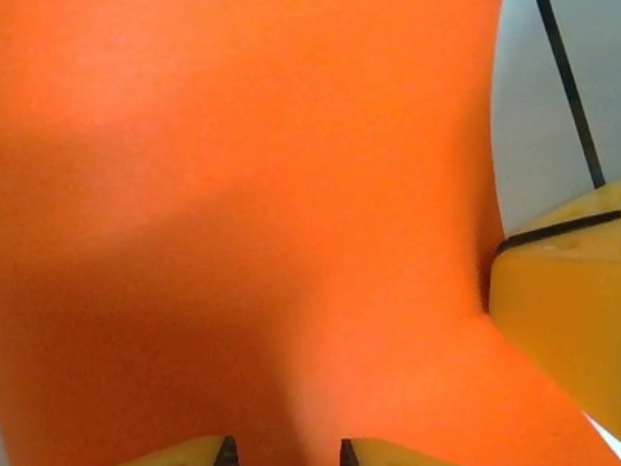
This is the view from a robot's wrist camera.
> I want to know how far the point at (57,91) is from the camera. Report lengths in millimeters. Just the number.
79
> Where along the depth axis is the point at (388,274), counting from the camera (millimeters)? Just the number.
106
> Tell me how far into the scene the point at (20,376) sits, measured from the camera. Report lengths in millimeters. Just the number.
77
> Given the point at (524,206) and the point at (88,366), return the one closer to the camera.
point at (88,366)
